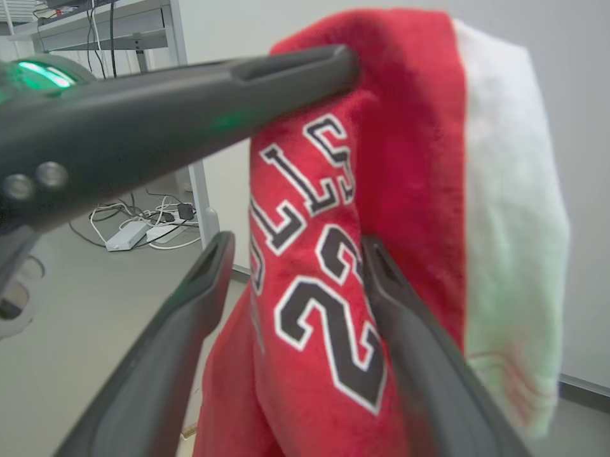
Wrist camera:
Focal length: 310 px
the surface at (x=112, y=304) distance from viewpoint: 0.849 m
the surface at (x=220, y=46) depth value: 0.611 m
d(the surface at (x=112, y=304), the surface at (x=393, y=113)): 0.983 m
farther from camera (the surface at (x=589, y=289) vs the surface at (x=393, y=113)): the surface at (x=589, y=289)
